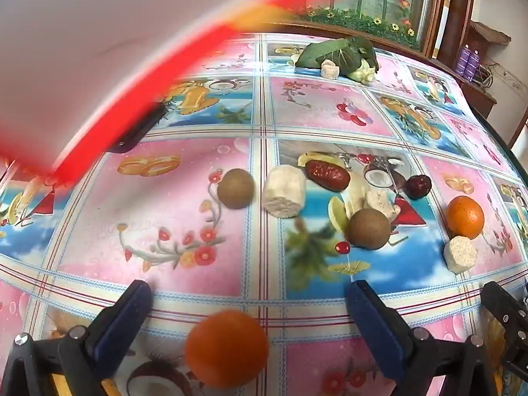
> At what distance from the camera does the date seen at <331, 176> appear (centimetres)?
I'd say 14.9 cm.
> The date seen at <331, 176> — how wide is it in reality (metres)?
I'd put it at 0.017 m.
